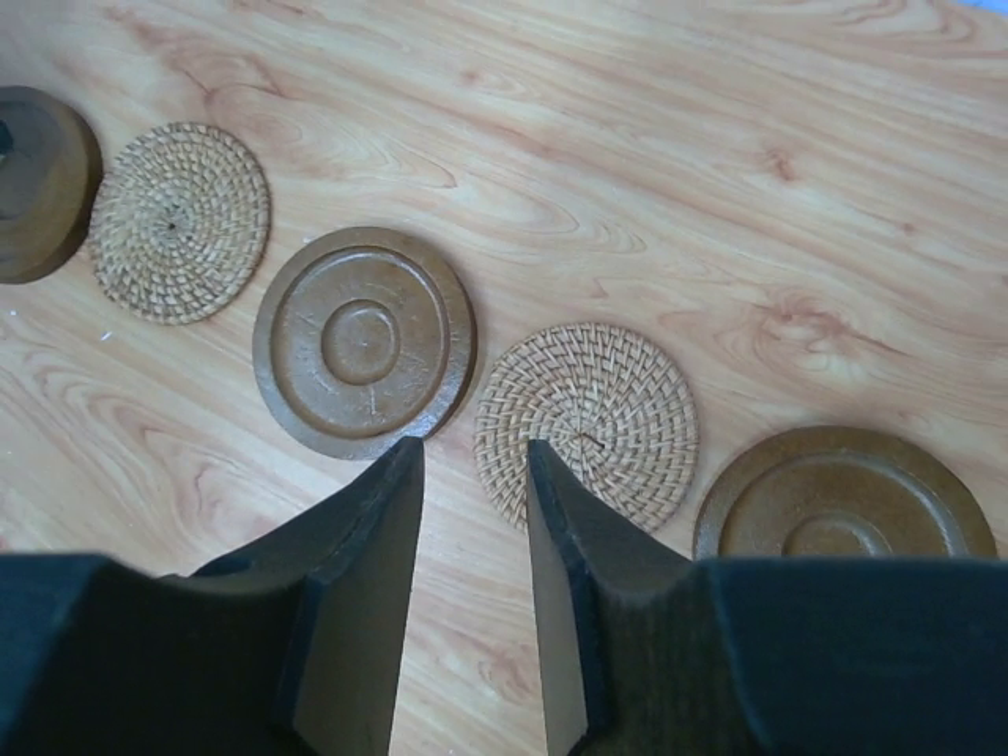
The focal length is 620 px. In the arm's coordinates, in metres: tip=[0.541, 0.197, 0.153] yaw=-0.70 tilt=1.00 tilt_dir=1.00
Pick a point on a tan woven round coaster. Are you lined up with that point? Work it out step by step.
Tan woven round coaster: pixel (592, 389)
Where the gripper would land if lowered vertically: (540, 451)
Gap right in the picture ≈ 0.024 m
Gap up in the picture ≈ 0.027 m
Picture right, in the arm's axes = (cos(yaw), sin(yaw)) = (cos(-0.70), sin(-0.70)) = (0.765, -0.644)
Picture up, in the arm's axes = (-sin(yaw), cos(yaw)) = (0.644, 0.765)
Move = gap right × picture right + gap up × picture up = 0.024 × (0.765, -0.644) + 0.027 × (0.644, 0.765) = (0.036, 0.005) m
Goal = tip + move = (0.541, 0.197) + (0.036, 0.005) = (0.577, 0.202) m
Distance to move = √(0.036² + 0.005²) = 0.036 m
Lined up (within 0.02 m)? 0.036 ≥ 0.02, so no
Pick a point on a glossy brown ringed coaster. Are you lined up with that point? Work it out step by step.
Glossy brown ringed coaster: pixel (51, 156)
Where the gripper would land if lowered vertically: (540, 451)
Gap right in the picture ≈ -0.265 m
Gap up in the picture ≈ 0.158 m
Picture right, in the arm's axes = (cos(yaw), sin(yaw)) = (cos(-0.70), sin(-0.70)) = (0.765, -0.644)
Picture up, in the arm's axes = (-sin(yaw), cos(yaw)) = (0.644, 0.765)
Move = gap right × picture right + gap up × picture up = -0.265 × (0.765, -0.644) + 0.158 × (0.644, 0.765) = (-0.101, 0.292) m
Goal = tip + move = (0.541, 0.197) + (-0.101, 0.292) = (0.440, 0.489) m
Distance to move = √((-0.101)² + 0.292²) = 0.309 m
Lined up (within 0.02 m)? 0.309 ≥ 0.02, so no
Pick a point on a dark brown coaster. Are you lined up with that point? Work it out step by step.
Dark brown coaster: pixel (824, 492)
Where the gripper would land if lowered vertically: (540, 451)
Gap right in the picture ≈ 0.116 m
Gap up in the picture ≈ -0.016 m
Picture right, in the arm's axes = (cos(yaw), sin(yaw)) = (cos(-0.70), sin(-0.70)) = (0.765, -0.644)
Picture up, in the arm's axes = (-sin(yaw), cos(yaw)) = (0.644, 0.765)
Move = gap right × picture right + gap up × picture up = 0.116 × (0.765, -0.644) + (-0.016) × (0.644, 0.765) = (0.078, -0.087) m
Goal = tip + move = (0.541, 0.197) + (0.078, -0.087) = (0.619, 0.110) m
Distance to move = √(0.078² + (-0.087)²) = 0.117 m
Lined up (within 0.02 m)? 0.117 ≥ 0.02, so no
